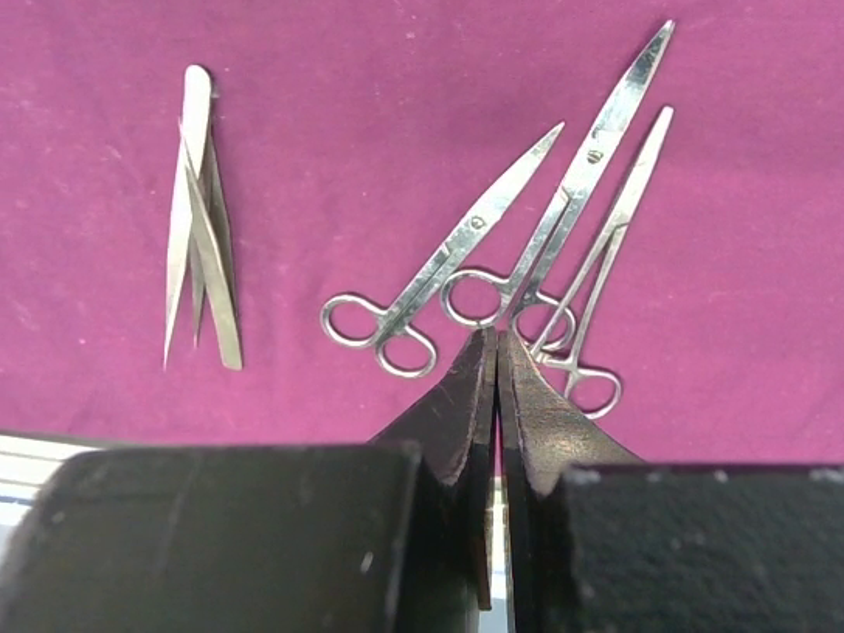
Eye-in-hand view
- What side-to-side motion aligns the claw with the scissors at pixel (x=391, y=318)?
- left: 4.5 cm
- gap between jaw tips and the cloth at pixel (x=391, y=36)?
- approx. 10.4 cm
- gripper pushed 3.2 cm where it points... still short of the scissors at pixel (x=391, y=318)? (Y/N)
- Y
